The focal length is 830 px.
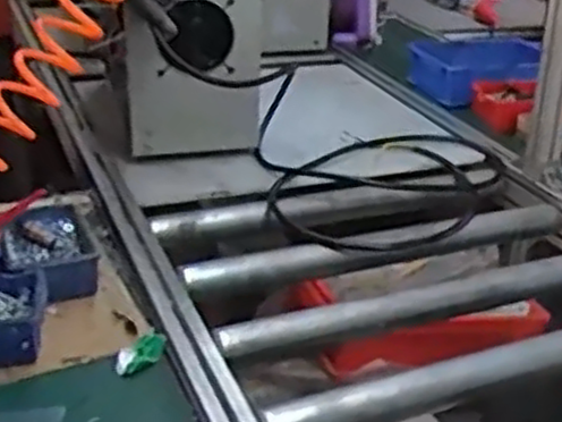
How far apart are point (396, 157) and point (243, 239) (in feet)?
1.025

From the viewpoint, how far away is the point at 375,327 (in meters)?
1.017

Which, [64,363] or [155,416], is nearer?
[155,416]

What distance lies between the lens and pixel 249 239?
4.069ft

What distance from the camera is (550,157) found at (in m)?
1.284

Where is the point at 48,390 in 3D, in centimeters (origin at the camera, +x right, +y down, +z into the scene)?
(-21.0, 16.4, 79.6)

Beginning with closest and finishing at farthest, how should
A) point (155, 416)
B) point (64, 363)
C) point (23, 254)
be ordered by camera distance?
point (155, 416)
point (64, 363)
point (23, 254)

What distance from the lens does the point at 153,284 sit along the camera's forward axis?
40.06 inches

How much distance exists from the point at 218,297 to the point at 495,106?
68.6 cm

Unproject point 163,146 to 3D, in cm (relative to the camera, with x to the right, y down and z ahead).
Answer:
(-18.7, -10.4, 137.9)

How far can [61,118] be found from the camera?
144.4 cm

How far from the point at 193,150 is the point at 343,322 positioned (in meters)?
0.503

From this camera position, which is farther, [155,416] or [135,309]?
[135,309]

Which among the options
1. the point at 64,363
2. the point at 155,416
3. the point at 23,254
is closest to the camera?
the point at 155,416

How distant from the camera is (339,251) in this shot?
1.103 meters

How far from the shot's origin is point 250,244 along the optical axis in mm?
1242

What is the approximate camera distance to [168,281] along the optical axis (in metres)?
1.046

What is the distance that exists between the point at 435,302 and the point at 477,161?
1.390 ft

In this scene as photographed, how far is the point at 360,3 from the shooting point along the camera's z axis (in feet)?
6.763

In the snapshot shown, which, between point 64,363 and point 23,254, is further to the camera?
point 23,254

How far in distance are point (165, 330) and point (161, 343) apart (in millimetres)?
30

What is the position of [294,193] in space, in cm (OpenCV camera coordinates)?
(2.2, -2.7, 129.5)

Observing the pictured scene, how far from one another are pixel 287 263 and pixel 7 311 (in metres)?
0.366
